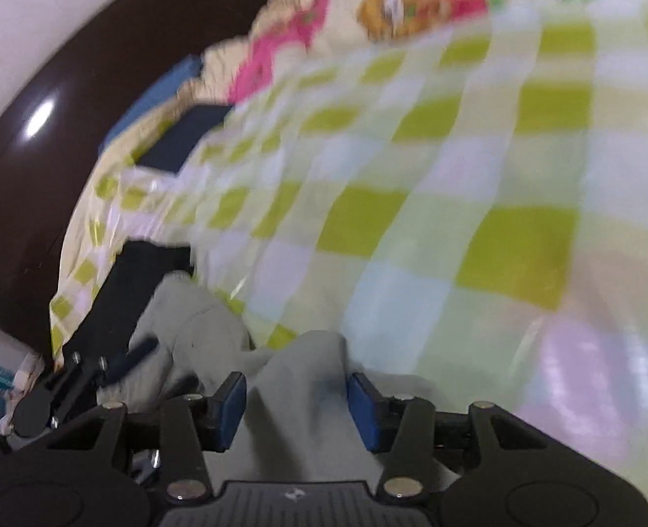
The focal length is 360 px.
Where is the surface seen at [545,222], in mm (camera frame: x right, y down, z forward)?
(109, -22, 156)

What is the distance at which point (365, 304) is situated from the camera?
0.199m

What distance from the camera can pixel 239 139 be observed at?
566mm

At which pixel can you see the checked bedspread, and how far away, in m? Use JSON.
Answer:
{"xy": [471, 208], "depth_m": 0.191}

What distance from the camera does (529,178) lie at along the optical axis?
0.176 meters

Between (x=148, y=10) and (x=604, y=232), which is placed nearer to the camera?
(x=604, y=232)

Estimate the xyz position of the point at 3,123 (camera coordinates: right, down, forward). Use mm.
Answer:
(-956, -462, 736)

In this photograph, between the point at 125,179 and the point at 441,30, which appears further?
the point at 125,179

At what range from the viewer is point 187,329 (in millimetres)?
262

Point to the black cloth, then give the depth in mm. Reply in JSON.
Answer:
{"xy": [135, 278], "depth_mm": 414}

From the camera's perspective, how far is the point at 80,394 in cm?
22.1

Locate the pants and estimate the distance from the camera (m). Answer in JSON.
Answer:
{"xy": [299, 382], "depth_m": 0.150}

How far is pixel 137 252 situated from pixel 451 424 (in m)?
0.465

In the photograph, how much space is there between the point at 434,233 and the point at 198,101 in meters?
0.845

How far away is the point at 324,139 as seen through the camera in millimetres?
327

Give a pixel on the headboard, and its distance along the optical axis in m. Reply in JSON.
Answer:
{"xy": [27, 159], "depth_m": 0.788}

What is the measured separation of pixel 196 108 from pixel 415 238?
80.6cm

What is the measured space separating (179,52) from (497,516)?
1313mm

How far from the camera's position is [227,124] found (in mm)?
681

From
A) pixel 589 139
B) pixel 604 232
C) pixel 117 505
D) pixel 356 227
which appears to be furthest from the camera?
pixel 356 227

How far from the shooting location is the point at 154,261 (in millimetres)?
402
